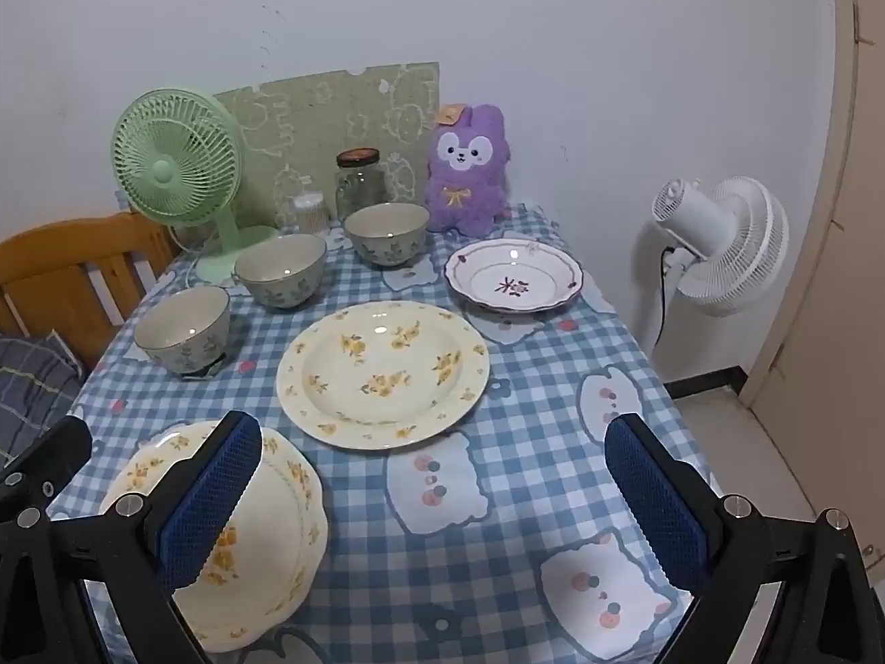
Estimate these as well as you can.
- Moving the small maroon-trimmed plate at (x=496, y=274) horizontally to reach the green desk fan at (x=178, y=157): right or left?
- Left
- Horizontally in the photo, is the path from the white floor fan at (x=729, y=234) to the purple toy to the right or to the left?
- Left
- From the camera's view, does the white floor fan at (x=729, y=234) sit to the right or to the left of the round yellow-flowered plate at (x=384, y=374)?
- Right
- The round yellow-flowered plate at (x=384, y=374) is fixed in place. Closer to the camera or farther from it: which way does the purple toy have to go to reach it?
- Closer
